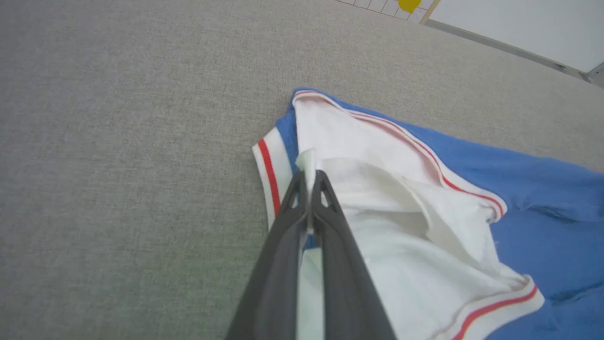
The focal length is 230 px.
### Can you tell if the white sleeve near [377, 156] is more than 300 millimetres away from the camera? Write 1 for yes and 0 for no.
0

### what is the distance from camera to the spot at [481, 14] minus the distance to the spot at [443, 265]
722 millimetres

### The spot at [461, 28] or the spot at [263, 28]: which one is farther away from the camera?
The spot at [461, 28]

